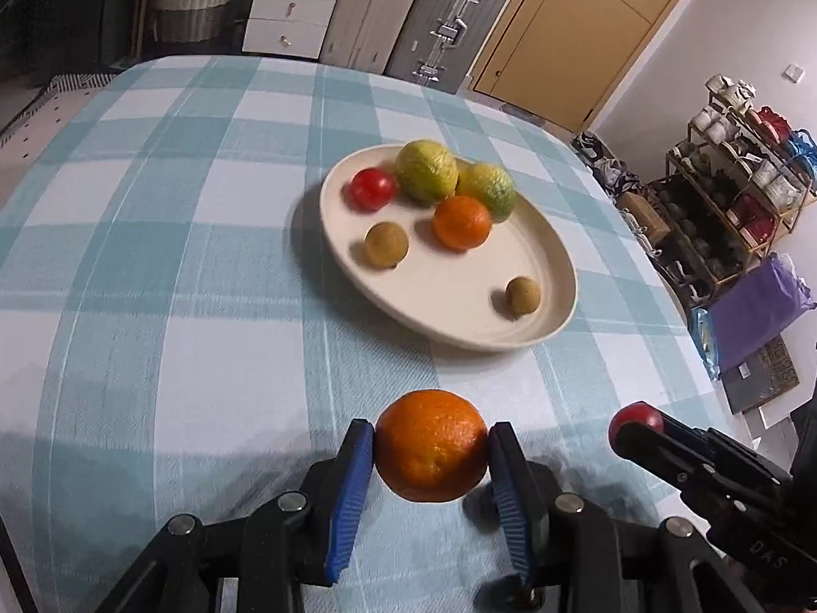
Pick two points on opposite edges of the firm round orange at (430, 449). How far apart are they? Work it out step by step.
Real size ≈ 4.1 cm
Endpoints: (430, 389), (430, 502)
Size in the image = 502 - 389 = 113 px
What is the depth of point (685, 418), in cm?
32.6
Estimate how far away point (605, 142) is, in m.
2.427
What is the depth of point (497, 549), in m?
0.189
